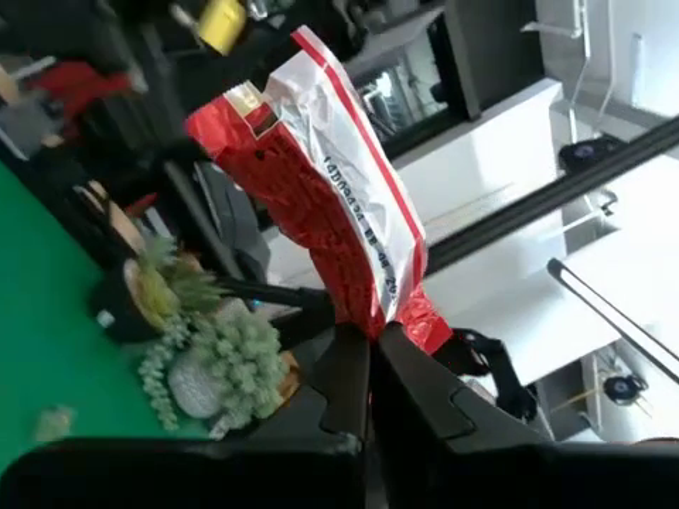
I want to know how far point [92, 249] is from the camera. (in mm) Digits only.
545

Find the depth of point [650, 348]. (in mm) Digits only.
2747

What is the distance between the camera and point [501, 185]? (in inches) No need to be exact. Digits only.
136

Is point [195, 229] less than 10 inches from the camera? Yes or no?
no

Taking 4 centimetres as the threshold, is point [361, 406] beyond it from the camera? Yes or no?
yes

